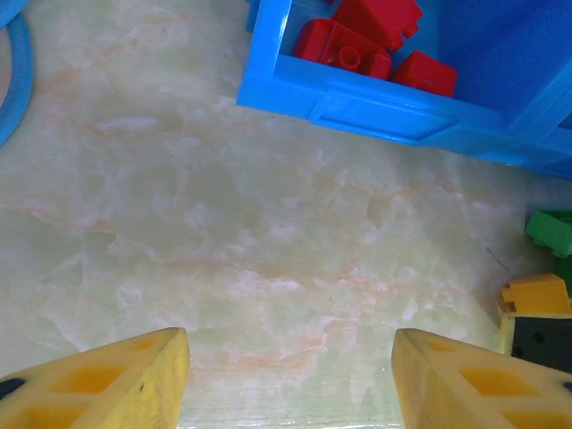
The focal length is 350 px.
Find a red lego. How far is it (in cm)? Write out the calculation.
Position in the image: (420, 71)
Opposite edges: (400, 64), (455, 80)
Span in pixels = sqrt((455 - 400)^2 + (80 - 64)^2) = 57 px
Real span ≈ 3.5 cm
Depth = focal length * real span / span in pixels = 350 * 3.5 / 57 = 21.5 cm
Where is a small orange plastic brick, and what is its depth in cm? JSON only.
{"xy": [533, 294], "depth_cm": 22.0}
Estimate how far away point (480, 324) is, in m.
0.233
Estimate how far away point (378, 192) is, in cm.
22.6
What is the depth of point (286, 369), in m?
0.195
